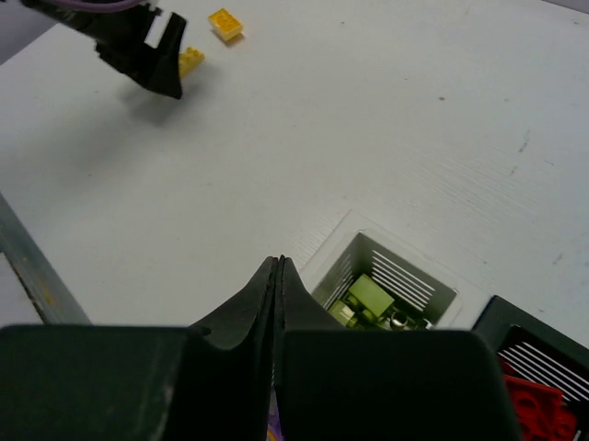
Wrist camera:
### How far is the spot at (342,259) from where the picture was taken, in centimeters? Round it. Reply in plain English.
The spot at (342,259) lies at roughly 26 centimeters from the camera.

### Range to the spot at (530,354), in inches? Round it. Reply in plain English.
The distance from the camera to the spot at (530,354) is 9 inches.

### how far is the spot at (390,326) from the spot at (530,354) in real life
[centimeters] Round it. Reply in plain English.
A string stretched from the spot at (530,354) to the spot at (390,326) would measure 10 centimeters.

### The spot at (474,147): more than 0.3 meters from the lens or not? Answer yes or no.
yes

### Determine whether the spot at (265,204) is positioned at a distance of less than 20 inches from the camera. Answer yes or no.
yes

